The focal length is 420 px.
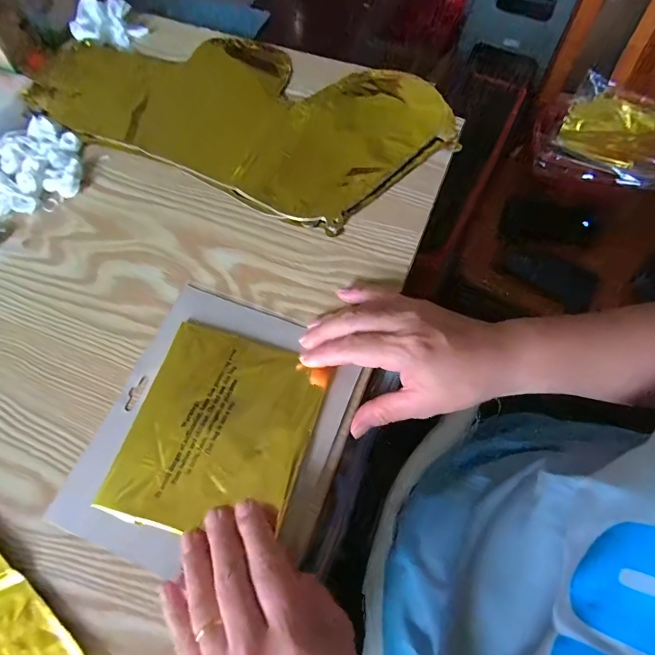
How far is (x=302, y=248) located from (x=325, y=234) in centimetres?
2.5

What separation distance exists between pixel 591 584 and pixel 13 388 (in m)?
0.396

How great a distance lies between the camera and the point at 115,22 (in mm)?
484

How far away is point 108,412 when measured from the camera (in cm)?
31.7

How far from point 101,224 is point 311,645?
14.59 inches

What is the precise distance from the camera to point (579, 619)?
0.600ft

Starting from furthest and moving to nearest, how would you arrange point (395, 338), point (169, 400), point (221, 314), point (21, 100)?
1. point (21, 100)
2. point (221, 314)
3. point (169, 400)
4. point (395, 338)

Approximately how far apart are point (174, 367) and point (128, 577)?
5.53 inches

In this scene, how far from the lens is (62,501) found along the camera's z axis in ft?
0.952

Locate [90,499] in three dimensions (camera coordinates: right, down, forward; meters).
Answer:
(-0.164, 0.119, 0.290)

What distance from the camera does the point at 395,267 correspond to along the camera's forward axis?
14.21 inches

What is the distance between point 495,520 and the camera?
1.103 feet

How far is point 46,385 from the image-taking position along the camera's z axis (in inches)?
12.87

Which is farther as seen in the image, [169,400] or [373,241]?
[373,241]

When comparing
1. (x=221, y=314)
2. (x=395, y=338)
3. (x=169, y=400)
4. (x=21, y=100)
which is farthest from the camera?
(x=21, y=100)

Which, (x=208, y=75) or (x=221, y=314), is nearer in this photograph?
(x=221, y=314)

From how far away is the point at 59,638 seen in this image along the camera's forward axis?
257mm

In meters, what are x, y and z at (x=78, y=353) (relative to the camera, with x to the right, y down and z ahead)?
(-0.200, 0.021, 0.337)

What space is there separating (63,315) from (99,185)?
0.140 meters

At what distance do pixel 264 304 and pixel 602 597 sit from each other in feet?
0.903

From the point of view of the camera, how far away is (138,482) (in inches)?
11.34

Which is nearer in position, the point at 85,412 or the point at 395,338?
the point at 395,338

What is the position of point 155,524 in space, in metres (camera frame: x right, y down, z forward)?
(-0.114, 0.131, 0.277)
